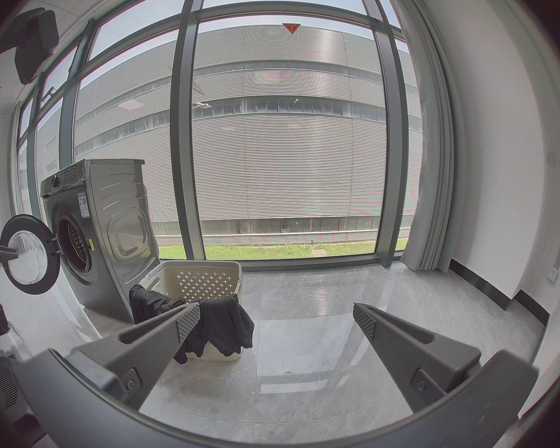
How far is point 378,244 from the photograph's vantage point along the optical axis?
4.125ft

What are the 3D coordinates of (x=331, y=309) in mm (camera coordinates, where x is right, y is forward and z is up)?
(285, 818, -464)

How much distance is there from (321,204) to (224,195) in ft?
2.232

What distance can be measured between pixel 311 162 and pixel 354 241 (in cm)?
70.9

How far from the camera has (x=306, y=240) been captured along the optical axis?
123.2cm

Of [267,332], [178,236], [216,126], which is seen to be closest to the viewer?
[267,332]

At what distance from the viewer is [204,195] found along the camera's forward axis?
1.073 m

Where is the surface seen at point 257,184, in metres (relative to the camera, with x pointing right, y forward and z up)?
(-0.149, 1.079, 0.265)

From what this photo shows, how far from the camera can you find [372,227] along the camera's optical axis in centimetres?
124.1

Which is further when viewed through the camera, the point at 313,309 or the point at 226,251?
the point at 226,251

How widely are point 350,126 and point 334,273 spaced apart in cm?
105.1

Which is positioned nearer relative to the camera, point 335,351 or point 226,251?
point 335,351

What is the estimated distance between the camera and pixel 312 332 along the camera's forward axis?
26.80 inches

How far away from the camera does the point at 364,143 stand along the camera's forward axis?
103.5cm

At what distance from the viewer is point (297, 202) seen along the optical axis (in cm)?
113.7

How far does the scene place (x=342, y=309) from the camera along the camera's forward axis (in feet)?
2.663

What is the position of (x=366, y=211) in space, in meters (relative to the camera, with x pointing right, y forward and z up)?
(0.666, 1.194, 0.094)

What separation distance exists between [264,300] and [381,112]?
1530mm

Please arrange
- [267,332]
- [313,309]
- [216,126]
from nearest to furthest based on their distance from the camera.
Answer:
[267,332], [313,309], [216,126]

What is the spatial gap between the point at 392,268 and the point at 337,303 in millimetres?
633

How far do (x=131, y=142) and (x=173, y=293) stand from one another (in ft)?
3.830

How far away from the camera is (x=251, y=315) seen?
2.584ft

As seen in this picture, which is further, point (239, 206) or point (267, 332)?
point (239, 206)
